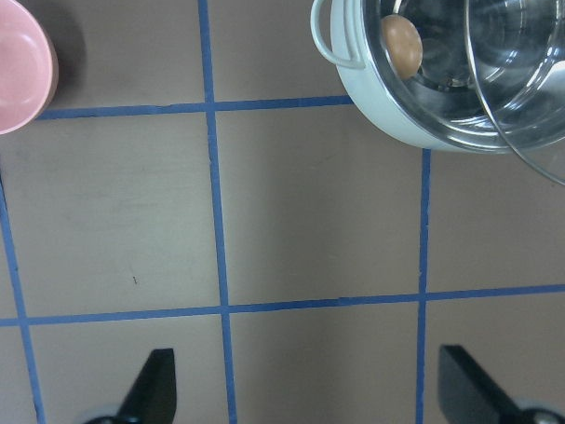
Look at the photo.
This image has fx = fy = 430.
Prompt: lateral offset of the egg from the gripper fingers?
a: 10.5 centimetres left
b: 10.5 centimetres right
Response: b: 10.5 centimetres right

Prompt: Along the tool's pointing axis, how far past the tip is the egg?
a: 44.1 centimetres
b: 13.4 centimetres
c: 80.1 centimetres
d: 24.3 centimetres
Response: d: 24.3 centimetres

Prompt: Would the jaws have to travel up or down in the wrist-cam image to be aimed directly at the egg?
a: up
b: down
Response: a: up

